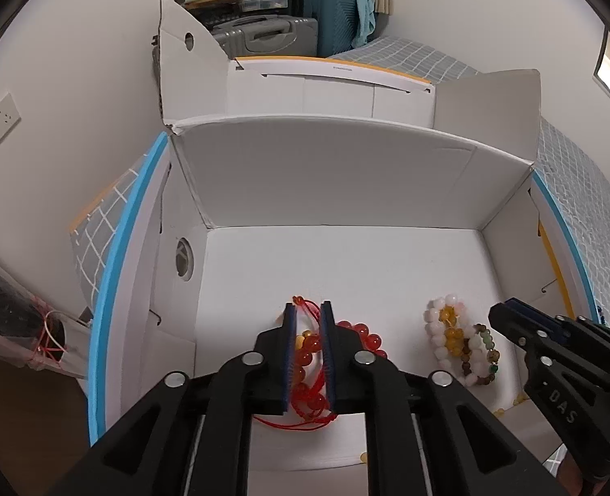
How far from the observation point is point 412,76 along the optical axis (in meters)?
0.321

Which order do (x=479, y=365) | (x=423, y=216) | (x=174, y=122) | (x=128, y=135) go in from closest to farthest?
(x=174, y=122), (x=479, y=365), (x=423, y=216), (x=128, y=135)

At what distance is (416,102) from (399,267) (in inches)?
11.84

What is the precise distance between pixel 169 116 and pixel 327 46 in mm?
777

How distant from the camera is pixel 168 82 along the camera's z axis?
12.9 cm

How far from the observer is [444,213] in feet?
0.772

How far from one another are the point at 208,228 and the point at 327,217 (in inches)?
4.64

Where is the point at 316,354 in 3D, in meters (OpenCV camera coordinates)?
(0.009, 0.083, 0.183)

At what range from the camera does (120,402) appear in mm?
71

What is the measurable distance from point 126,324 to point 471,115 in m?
0.422

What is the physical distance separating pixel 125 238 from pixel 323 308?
0.101 m

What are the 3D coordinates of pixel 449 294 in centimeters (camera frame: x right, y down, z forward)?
(14.4, 4.6, 21.6)

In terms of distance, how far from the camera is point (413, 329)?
0.198 metres

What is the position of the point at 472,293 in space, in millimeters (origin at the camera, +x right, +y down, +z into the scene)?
(178, 48, 219)

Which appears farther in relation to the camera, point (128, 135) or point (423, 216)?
point (128, 135)

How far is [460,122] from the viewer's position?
28.5 centimetres

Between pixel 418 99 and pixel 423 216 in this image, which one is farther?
pixel 418 99

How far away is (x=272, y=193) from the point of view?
0.205 meters

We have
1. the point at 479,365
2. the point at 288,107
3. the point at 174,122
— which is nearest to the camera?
the point at 174,122

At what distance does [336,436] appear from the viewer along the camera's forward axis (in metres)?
0.151

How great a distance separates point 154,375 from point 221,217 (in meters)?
0.154

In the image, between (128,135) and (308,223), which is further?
(128,135)

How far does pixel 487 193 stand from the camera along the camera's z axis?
0.668 ft
